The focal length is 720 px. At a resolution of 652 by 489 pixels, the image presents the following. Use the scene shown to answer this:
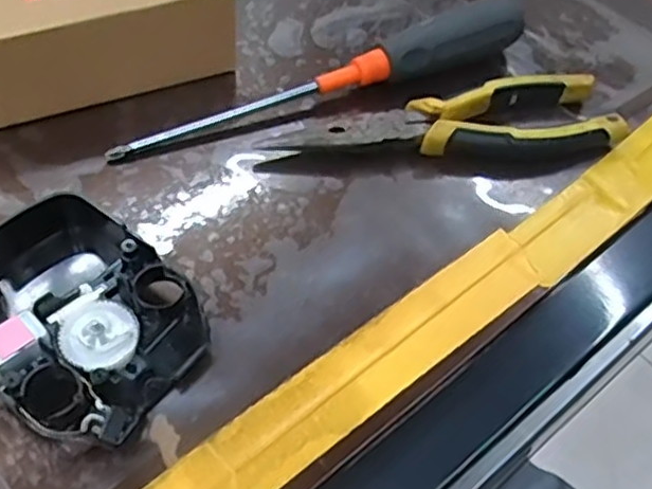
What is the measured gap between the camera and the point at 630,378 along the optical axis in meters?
1.245

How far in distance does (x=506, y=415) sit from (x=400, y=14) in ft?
0.885

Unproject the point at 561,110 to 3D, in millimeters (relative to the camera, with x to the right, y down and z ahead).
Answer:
(137, -78, 433)

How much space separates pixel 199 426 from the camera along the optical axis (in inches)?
11.80

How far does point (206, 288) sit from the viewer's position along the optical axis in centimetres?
33.9

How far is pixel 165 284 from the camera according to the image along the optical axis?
1.037 ft

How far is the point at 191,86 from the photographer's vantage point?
0.421m

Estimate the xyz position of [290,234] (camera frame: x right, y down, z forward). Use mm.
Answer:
(-18, -5, 362)

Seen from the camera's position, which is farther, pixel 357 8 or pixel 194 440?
pixel 357 8

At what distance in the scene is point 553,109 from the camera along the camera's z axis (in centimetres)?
43.1

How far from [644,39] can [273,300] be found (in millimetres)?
315

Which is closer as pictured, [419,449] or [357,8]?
[419,449]

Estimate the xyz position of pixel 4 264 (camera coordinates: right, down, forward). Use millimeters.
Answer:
(-150, 9, 327)

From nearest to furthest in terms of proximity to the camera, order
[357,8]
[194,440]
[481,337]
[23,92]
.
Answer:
[194,440], [481,337], [23,92], [357,8]

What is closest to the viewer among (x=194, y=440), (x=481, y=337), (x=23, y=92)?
(x=194, y=440)

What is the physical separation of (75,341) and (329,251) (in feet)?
0.423

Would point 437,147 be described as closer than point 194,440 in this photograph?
No

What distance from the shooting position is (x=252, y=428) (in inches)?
11.82

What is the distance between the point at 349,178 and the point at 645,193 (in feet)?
0.523

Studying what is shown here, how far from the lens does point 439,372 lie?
32.9 centimetres

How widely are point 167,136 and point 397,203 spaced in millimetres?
129

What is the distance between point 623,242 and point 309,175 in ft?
0.547

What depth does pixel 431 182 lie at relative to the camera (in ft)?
1.291
